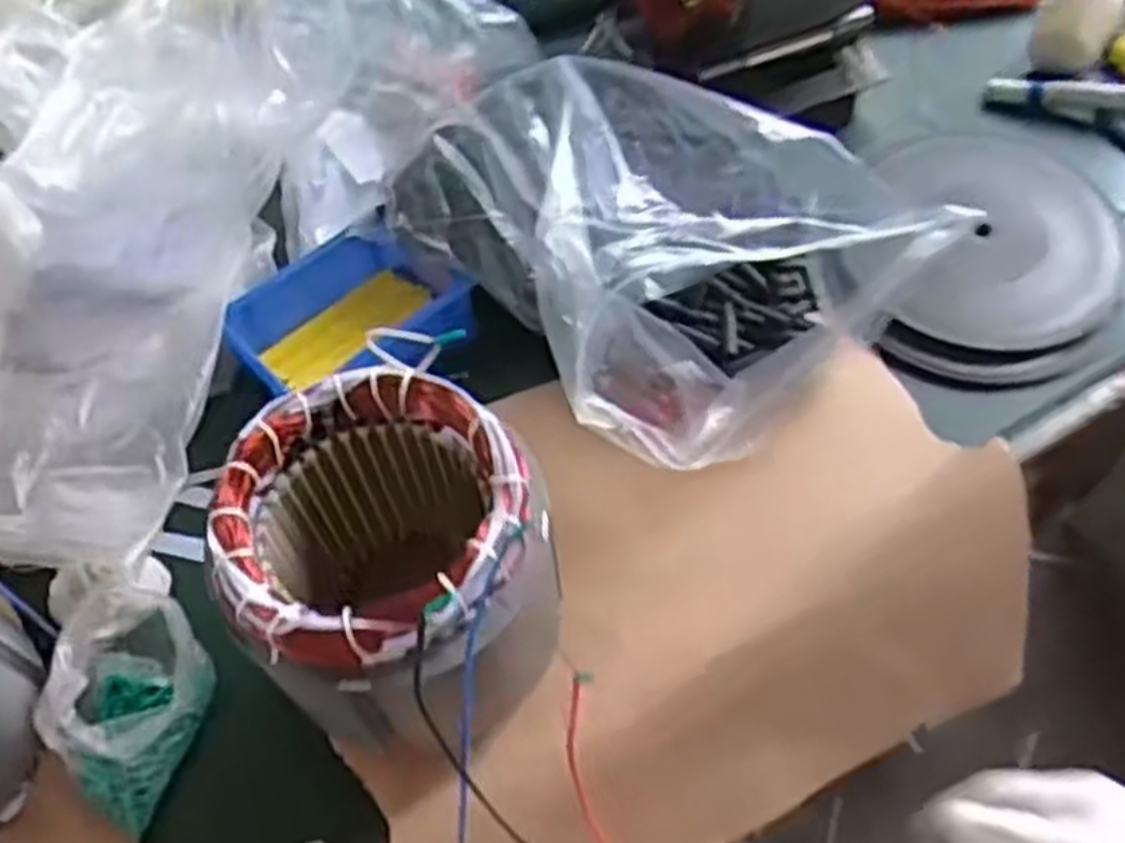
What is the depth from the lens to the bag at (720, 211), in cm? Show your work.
Opposite edges: (498, 82), (800, 392)
Real span across the view ≈ 26.2 cm
Span in pixels = √((800 - 498)² + (392 - 82)²) = 433 px
Focal length ≈ 1000 px
Distance from the camera = focal length · real span / span in pixels = 1000 · 26.2 / 433 = 60.5 cm
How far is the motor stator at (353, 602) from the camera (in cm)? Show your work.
Opposite edges: (382, 365), (382, 740)
Real span across the view ≈ 18.6 cm
Span in pixels = 740 - 365 = 375 px
Distance from the camera = focal length · real span / span in pixels = 1000 · 18.6 / 375 = 49.6 cm
